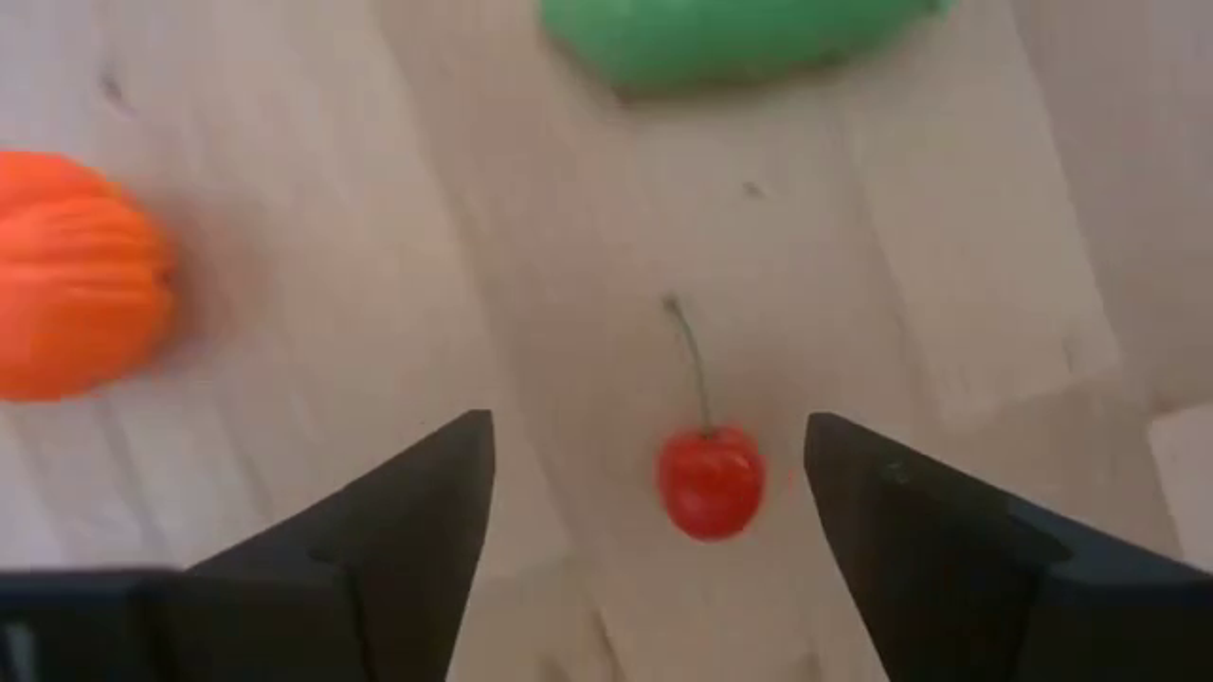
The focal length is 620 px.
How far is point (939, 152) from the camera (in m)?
0.147
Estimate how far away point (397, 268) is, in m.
0.152
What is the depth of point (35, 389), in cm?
12.0
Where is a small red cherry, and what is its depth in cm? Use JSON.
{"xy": [713, 480], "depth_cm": 13.8}
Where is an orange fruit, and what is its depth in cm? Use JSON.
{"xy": [78, 275], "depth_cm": 11.8}
